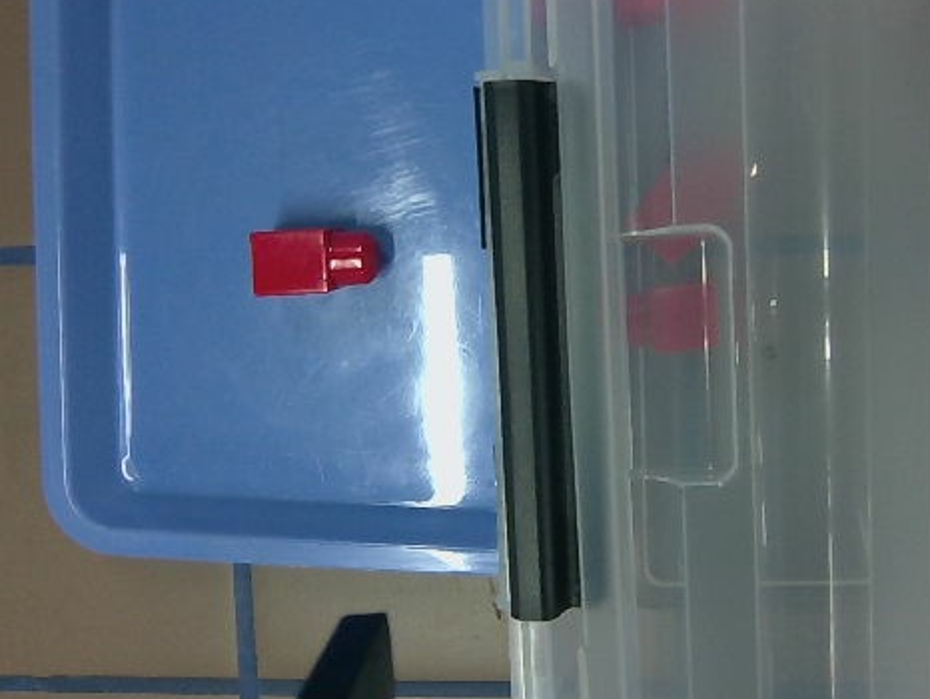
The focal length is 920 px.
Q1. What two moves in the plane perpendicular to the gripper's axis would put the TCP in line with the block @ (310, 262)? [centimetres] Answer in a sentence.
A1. In the tool frame, pointing the fingers straight at the block @ (310, 262) calls for a shift of 15.0 centimetres left and 4.4 centimetres up.

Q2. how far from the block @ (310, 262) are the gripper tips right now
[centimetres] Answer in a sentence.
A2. From the fingertips, the distance to the block @ (310, 262) comes to 32.9 centimetres.

